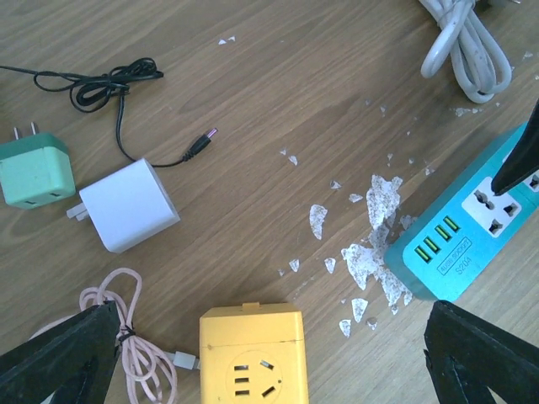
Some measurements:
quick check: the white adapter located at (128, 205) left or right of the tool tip left
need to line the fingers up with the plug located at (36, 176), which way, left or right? left
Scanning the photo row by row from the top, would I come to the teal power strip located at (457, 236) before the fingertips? yes
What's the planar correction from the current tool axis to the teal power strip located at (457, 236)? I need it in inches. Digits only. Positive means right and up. +5.2, -1.8
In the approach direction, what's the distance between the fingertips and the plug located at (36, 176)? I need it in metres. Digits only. 0.145
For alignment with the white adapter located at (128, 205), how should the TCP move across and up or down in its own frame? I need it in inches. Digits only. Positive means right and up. -3.8, -1.0
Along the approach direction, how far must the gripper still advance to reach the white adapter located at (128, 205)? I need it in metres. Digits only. 0.133
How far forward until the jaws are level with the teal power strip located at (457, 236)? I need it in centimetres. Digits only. 12.8
